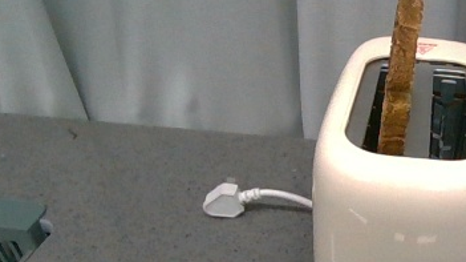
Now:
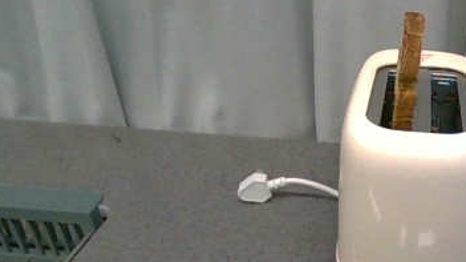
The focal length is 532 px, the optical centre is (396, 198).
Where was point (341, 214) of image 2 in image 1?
[317, 253]
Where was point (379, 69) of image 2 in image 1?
[368, 64]
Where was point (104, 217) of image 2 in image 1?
[47, 233]
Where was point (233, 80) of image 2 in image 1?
[205, 67]
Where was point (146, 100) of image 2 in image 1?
[108, 89]
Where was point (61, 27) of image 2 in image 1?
[1, 3]
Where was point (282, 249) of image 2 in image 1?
out of view
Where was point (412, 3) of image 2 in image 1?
out of view
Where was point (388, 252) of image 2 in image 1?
out of view
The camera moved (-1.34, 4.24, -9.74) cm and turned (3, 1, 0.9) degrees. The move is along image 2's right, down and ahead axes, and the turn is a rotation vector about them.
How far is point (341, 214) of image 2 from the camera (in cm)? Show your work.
In image 1: (317, 253)
Lens distortion: small
Without the rotation = (317, 253) rotated by (-3, -1, -0.9) degrees = (308, 283)
Shift in y = 283 - 214 = 69 px
Pixels from centre = 283 - 198 = 85 px
Depth = (focal length * move down - pixels from centre * move ahead) / shift = (532 * 4.24 - 85 * (-9.74)) / 69 = (2255.68 - (-827.9)) / 69 = 3083.58 / 69 = 44.7 cm
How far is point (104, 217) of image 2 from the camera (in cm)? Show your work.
In image 1: (47, 233)
Lens distortion: small
Without the rotation = (47, 233) rotated by (-3, -1, -0.9) degrees = (33, 267)
Shift in x = 33 - 104 = -71 px
Pixels from centre = 33 - 396 = -363 px
Depth = (focal length * move right - pixels from centre * move ahead) / shift = (532 * (-1.34) - (-363) * (-9.74)) / (-71) = (-712.88 - 3535.62) / (-71) = -4248.5 / (-71) = 59.8 cm
